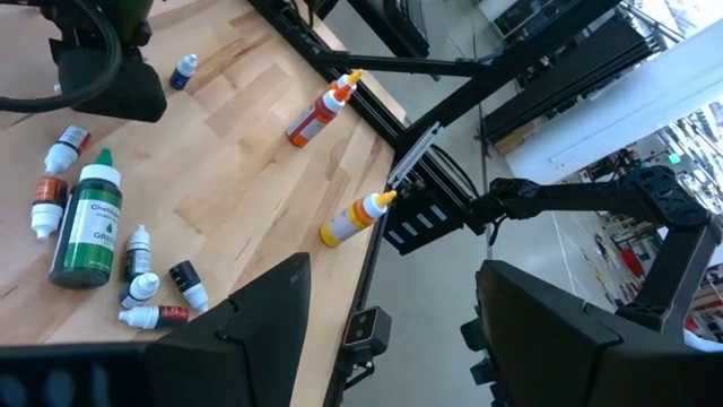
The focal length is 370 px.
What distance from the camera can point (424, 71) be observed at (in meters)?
0.617

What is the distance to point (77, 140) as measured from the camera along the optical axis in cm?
30.1

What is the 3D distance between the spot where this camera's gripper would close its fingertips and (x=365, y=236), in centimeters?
43.7

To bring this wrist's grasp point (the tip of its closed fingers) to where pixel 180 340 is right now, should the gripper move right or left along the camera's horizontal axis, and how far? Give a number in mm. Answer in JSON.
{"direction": "left", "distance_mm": 39}

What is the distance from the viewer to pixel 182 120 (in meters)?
0.407

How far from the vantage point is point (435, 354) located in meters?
1.791

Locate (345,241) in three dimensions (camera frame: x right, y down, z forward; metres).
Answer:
(-0.027, 0.046, 0.510)

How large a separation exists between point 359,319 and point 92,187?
0.290 metres

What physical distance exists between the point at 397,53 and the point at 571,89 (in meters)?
3.116

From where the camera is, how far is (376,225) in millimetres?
580

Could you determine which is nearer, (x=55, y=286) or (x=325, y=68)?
(x=55, y=286)

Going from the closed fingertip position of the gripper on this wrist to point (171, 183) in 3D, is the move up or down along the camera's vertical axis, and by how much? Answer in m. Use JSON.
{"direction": "up", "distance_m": 0.044}

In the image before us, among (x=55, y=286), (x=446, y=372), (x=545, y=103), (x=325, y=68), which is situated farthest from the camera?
(x=545, y=103)

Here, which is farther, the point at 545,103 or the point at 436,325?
the point at 545,103

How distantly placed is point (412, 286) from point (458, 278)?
1.602 ft

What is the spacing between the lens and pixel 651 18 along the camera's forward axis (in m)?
3.352

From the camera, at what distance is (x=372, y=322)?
40.2 cm

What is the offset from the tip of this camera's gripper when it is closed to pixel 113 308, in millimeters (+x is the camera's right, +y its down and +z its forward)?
(-205, 58, 171)

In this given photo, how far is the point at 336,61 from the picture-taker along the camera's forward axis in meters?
0.648

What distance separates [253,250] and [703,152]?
4.966m

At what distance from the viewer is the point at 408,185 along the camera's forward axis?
773mm

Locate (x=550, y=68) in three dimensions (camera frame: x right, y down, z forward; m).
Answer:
(1.810, -1.360, 3.529)

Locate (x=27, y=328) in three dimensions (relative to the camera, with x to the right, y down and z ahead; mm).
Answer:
(-225, 80, 242)

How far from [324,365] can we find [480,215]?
52.2cm

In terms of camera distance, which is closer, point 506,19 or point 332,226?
point 332,226

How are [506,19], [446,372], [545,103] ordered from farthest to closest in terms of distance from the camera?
[506,19] → [545,103] → [446,372]

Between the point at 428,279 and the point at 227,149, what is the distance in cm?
175.7
